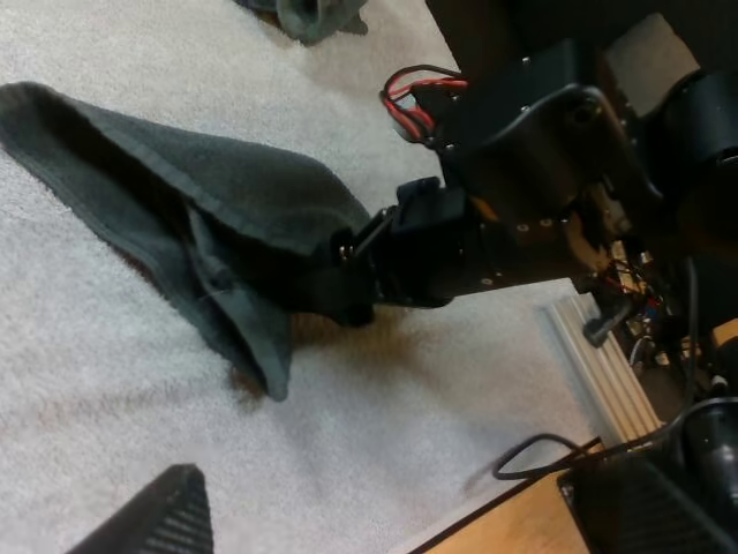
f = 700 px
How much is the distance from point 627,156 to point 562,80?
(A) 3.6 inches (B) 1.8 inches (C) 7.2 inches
(B)

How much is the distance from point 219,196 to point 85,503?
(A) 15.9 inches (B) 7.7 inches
(B)

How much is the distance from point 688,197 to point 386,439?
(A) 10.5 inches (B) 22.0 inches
(A)

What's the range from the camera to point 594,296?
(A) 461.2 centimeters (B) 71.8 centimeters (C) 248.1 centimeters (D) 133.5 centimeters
(B)

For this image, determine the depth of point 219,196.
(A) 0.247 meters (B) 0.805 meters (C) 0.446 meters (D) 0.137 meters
(C)

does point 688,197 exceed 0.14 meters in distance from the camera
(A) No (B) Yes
(B)

